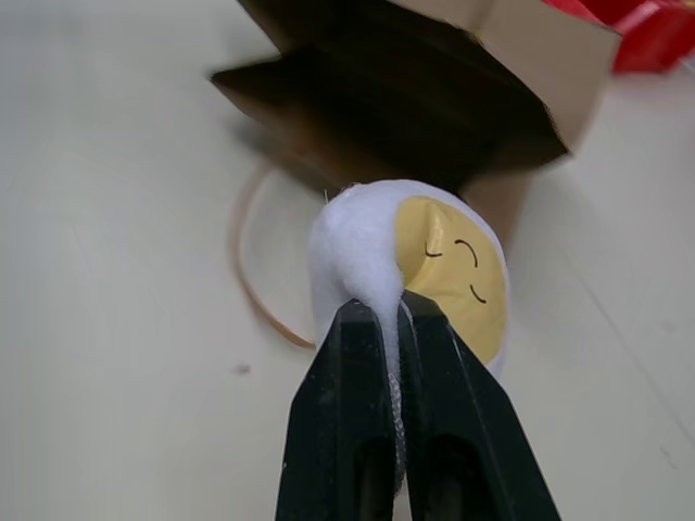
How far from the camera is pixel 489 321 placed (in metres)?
0.12

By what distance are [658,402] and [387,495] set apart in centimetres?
27.8

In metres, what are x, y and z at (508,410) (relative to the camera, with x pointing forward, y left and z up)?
(0.064, -0.025, -0.022)

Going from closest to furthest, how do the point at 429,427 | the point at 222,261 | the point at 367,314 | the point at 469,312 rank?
1. the point at 429,427
2. the point at 367,314
3. the point at 469,312
4. the point at 222,261

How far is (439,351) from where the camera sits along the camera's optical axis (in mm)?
70

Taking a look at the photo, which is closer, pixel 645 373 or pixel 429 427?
pixel 429 427

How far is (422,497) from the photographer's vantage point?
0.07 m

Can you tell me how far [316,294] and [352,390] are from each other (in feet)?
0.18

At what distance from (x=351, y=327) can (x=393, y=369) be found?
0.01m

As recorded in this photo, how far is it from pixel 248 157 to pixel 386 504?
23.6cm

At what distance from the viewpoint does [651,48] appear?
49.9 cm

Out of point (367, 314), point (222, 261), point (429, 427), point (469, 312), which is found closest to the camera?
point (429, 427)

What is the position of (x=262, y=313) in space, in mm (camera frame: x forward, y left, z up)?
(216, 41, -26)

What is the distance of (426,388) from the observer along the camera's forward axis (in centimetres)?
6.4

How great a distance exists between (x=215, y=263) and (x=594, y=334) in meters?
0.24

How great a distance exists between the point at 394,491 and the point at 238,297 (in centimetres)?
16.5

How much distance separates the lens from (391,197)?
12.2 centimetres

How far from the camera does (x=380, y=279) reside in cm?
9.2

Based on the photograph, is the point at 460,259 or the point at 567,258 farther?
the point at 567,258

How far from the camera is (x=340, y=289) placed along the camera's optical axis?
3.99 inches

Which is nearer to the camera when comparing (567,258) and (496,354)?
(496,354)

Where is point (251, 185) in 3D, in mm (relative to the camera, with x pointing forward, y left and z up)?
(256, 55, 46)

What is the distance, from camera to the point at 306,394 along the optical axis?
66mm
